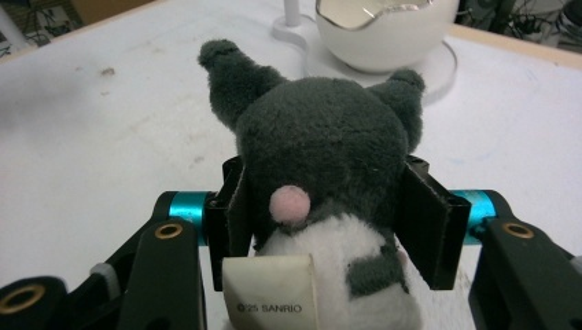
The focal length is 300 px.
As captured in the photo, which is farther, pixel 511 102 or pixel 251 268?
pixel 511 102

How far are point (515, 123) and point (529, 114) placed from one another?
0.72 inches

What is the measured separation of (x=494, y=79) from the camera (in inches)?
12.12

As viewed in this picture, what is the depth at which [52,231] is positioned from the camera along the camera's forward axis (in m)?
0.23

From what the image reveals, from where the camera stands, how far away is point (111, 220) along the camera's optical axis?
232 mm

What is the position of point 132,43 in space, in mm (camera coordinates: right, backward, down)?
(-241, -452, -185)

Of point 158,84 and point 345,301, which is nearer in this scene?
point 345,301

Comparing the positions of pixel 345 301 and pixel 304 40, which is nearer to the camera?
pixel 345 301

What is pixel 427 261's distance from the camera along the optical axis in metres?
0.08

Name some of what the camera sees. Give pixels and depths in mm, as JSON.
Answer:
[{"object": "dark grey plush toy", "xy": [323, 145], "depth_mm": 72}]

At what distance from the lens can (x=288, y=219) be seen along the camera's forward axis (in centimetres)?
7.1

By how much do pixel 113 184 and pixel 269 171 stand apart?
0.23 meters

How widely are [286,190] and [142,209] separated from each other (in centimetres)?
20.4

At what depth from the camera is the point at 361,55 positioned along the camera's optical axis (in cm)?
27.9

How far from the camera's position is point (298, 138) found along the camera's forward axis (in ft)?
0.24

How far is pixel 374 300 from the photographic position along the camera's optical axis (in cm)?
6.6

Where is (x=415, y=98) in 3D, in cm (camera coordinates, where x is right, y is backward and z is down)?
(4.0, -9.6, -2.1)

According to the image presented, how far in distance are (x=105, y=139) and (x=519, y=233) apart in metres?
0.34
